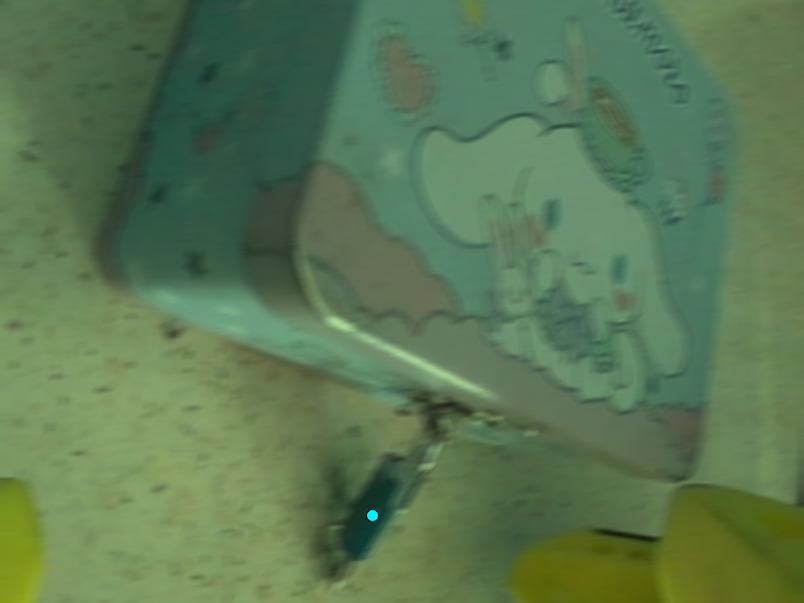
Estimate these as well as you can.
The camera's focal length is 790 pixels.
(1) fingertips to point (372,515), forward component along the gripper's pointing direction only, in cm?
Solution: 9cm
